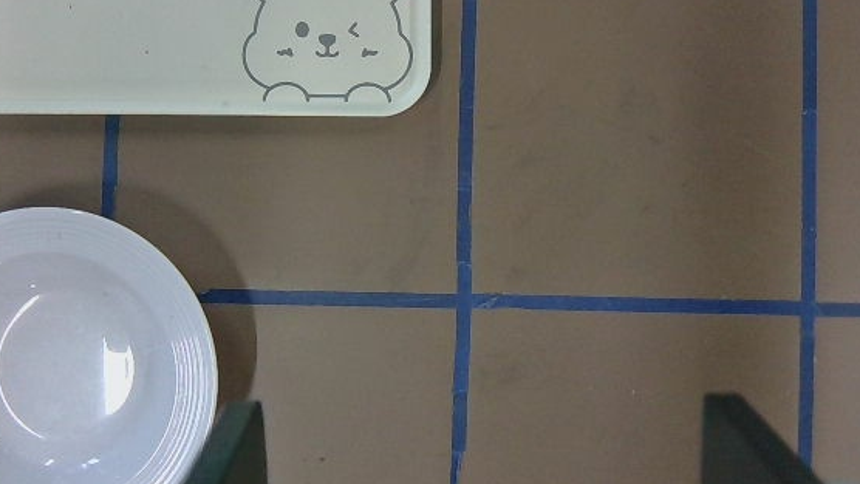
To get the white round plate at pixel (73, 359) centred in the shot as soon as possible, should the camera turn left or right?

left

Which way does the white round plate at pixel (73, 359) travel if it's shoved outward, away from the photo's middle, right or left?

left

